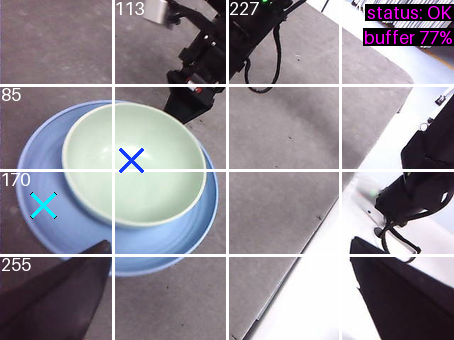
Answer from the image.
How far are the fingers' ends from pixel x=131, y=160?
Roughly 27.9 cm.
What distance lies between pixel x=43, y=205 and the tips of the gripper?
Roughly 26.2 cm.
